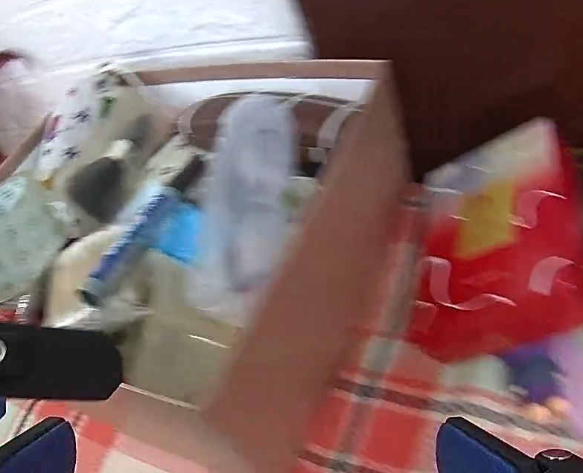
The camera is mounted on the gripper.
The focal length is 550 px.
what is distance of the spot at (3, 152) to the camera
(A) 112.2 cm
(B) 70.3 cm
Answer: B
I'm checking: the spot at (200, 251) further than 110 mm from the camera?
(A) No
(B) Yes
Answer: B
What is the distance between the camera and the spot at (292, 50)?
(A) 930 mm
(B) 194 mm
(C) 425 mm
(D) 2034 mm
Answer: C
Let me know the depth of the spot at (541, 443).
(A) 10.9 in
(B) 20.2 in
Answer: A
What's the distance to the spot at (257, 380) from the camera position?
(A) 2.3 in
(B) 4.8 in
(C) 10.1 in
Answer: C
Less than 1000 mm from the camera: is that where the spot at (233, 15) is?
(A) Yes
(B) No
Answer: A
